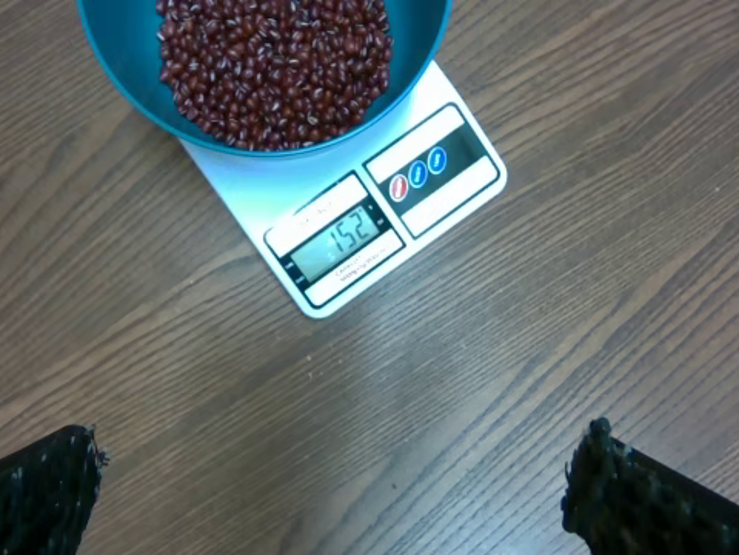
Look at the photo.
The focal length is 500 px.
**Question:** What distance separates the scale at pixel (441, 195) from the camera? No need to be exact.
**Answer:** About 308 millimeters.

**Question:** What distance separates the bowl at pixel (125, 77) from the camera? No need to be exact.
**Answer:** About 224 millimeters.

**Question:** What distance separates pixel (185, 236) from the camera? No need to be exact.
**Answer:** About 312 millimeters.

**Question:** What distance separates pixel (376, 145) from the camera? No need to be exact.
**Answer:** About 301 millimeters.

**Question:** What distance separates pixel (45, 295) from the camera? No need to be exact.
**Answer:** About 304 millimeters.

**Question:** What distance separates pixel (153, 292) from the camera? No need to be exact.
**Answer:** About 309 millimeters.

**Question:** I want to know how far pixel (237, 236) is from the camera. No need to be exact.
**Answer:** About 314 millimeters.

**Question:** What depth does the camera see pixel (334, 174) at? No need to be exact.
**Answer:** About 299 millimeters.

